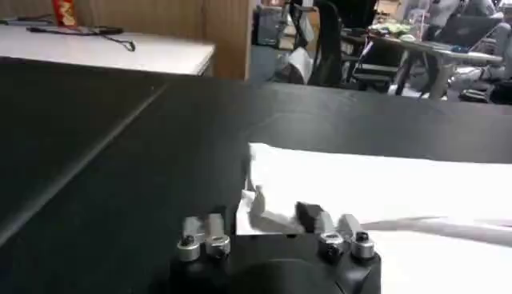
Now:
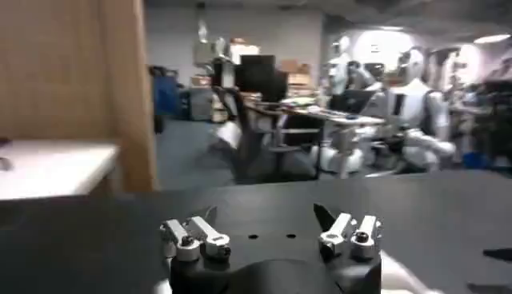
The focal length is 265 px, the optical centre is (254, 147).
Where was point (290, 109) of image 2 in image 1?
[378, 36]
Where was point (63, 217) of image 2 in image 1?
[202, 88]
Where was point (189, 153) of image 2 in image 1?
[255, 76]
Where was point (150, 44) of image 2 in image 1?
out of view
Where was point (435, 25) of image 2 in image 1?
out of view
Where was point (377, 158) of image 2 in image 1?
hidden
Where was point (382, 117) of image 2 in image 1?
[497, 54]
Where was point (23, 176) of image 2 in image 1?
[148, 57]
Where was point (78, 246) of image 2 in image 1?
[227, 110]
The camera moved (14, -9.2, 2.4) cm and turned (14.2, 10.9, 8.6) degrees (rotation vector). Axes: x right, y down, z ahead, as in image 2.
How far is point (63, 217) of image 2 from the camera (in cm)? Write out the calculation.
In image 1: (202, 88)
Lens distortion: small
Without the rotation = (202, 88) rotated by (-14.2, -10.9, -8.6) degrees = (145, 166)
Disparity in x = 145 − 63 = 82 px
Pixels from centre = 145 − 254 = -109 px
Depth = (focal length × move right − pixels from centre × move ahead) ÷ disparity = (265 × 14 − (-109) × 2.4) ÷ 82 = (3710 − (-261.6)) ÷ 82 = 3971.6 ÷ 82 = 48.4 cm
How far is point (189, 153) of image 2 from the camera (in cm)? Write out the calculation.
In image 1: (255, 76)
Lens distortion: small
Without the rotation = (255, 76) rotated by (-14.2, -10.9, -8.6) degrees = (199, 147)
Disparity in x = 199 − 189 = 10 px
Pixels from centre = 199 − 254 = -55 px
Depth = (focal length × move right − pixels from centre × move ahead) ÷ disparity = (265 × 14 − (-55) × 2.4) ÷ 10 = (3710 − (-132)) ÷ 10 = 3842 ÷ 10 = 384.2 cm
